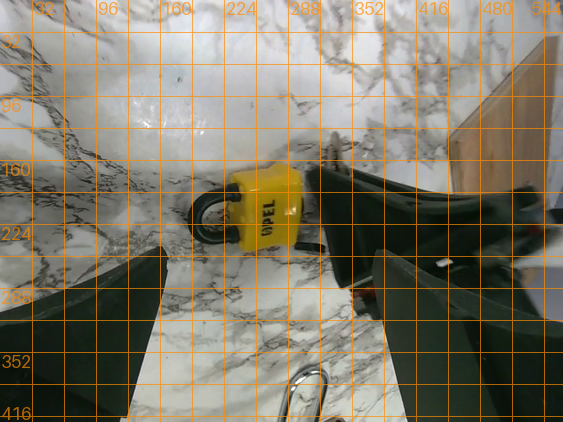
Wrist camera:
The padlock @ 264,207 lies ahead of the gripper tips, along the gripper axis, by 4.3 centimeters.
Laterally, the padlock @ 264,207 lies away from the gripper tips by 0.4 centimeters left.
